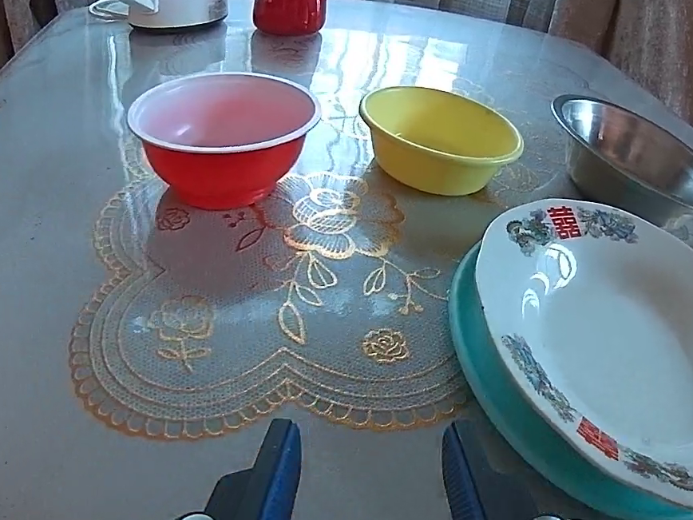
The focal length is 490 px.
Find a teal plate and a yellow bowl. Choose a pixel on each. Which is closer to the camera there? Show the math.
Teal plate: at (520, 424), depth ≈ 18.4 cm
Yellow bowl: at (449, 157), depth ≈ 27.9 cm
Comparison: 18.4 < 27.9
Closer: teal plate
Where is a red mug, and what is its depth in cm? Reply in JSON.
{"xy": [290, 6], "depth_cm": 48.4}
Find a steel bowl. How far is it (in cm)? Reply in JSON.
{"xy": [671, 179], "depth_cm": 38.4}
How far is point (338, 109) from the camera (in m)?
0.395
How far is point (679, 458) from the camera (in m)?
0.186
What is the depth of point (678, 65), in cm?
83.6
